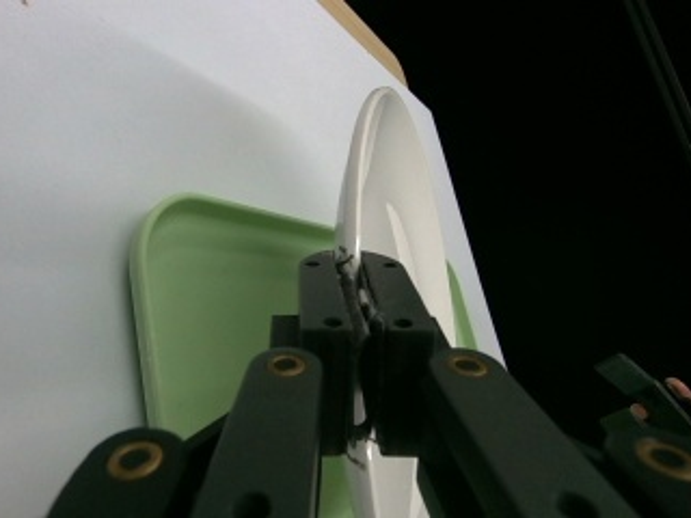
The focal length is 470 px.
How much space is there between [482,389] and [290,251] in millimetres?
207

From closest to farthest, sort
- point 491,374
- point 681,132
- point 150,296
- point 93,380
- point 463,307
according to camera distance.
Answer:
point 491,374
point 93,380
point 150,296
point 463,307
point 681,132

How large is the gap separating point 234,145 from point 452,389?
0.212 m

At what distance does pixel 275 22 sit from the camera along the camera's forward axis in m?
0.332

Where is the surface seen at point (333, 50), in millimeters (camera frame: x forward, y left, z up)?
(417, 11, 185)

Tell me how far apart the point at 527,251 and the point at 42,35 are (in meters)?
1.046

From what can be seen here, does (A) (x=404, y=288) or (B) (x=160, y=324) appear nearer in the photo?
(A) (x=404, y=288)

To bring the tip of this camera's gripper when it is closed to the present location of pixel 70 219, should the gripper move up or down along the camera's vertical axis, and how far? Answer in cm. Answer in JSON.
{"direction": "up", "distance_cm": 2.1}

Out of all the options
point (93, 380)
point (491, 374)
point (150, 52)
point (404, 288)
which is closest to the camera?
point (491, 374)

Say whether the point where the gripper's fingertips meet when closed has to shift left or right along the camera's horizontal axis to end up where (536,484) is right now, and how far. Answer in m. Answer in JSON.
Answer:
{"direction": "right", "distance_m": 0.019}

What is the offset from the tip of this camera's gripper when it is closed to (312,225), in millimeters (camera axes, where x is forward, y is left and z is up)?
(162, 21, 27)

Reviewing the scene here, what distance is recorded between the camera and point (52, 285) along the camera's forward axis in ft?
0.467

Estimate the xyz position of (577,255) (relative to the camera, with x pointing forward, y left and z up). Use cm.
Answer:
(103.0, -48.9, 0.7)

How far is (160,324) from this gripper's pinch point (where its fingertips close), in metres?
0.095

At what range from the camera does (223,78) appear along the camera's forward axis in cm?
25.7

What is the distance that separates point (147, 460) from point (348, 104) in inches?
15.63

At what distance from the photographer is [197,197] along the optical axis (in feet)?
0.646

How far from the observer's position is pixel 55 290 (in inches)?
5.61

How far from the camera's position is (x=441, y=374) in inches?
2.80

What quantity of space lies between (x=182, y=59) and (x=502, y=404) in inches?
9.01

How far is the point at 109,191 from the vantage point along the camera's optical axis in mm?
170

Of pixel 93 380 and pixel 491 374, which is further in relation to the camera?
pixel 93 380

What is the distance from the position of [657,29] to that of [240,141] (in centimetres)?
105.0

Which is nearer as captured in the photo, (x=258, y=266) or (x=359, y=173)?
(x=359, y=173)

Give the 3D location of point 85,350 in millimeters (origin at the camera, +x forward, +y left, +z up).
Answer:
(146, 85, -30)

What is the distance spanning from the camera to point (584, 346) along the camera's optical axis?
3.376 feet

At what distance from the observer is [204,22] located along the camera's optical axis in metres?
0.254
